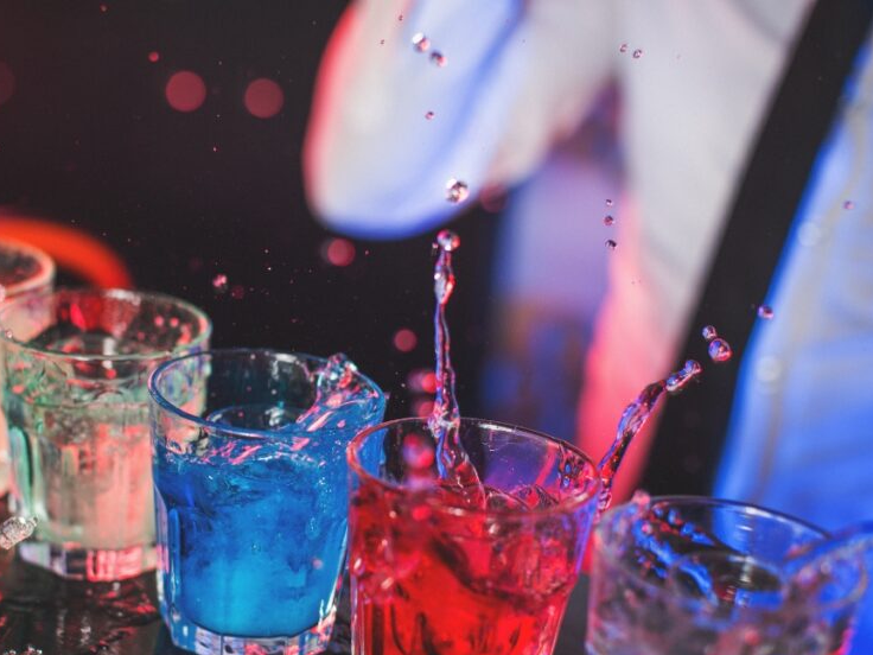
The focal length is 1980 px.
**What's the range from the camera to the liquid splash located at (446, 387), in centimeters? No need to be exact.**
Approx. 43 cm.

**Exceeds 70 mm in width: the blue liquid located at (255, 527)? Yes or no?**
No.

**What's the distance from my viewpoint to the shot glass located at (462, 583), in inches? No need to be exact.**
Approx. 15 in.

